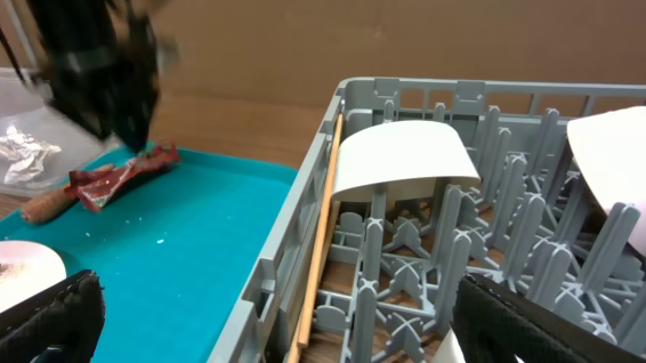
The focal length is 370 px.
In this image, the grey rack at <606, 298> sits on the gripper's right.
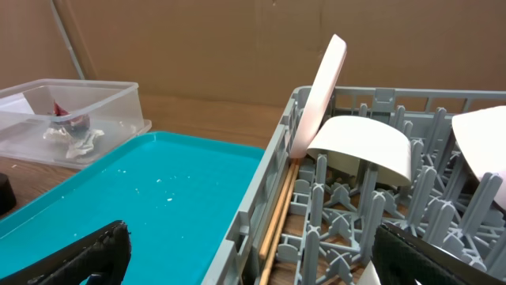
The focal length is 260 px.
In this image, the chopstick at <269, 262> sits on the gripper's right.
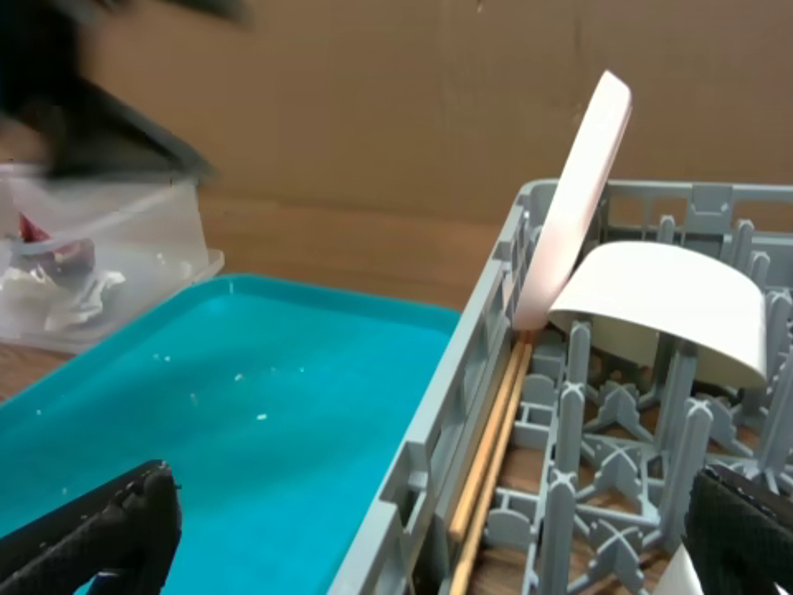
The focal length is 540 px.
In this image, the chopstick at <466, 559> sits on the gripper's right.
